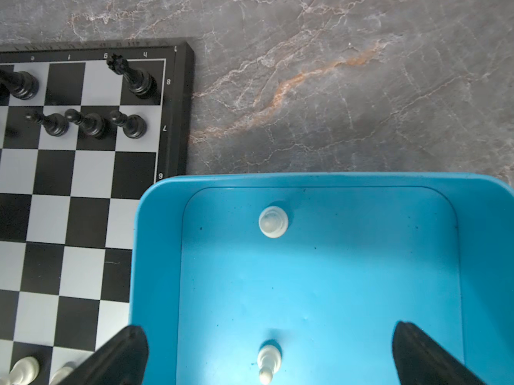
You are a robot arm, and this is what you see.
For the slowest grab of the board at (x=24, y=201), should the gripper parked at the left or right edge of the picture be used?
right
Would panning the wrist camera slightly left bring the white pawn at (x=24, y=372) nearer the image centre?
yes
Measuring the gap starting at the white pawn and ending at the gripper, which direction would the ruler point, from the camera's view, left or right?
right
Which side of centre would the board at (x=24, y=201) appear on in a copy of this photo wrongly mirrored left-to-right twice, right or left?
left
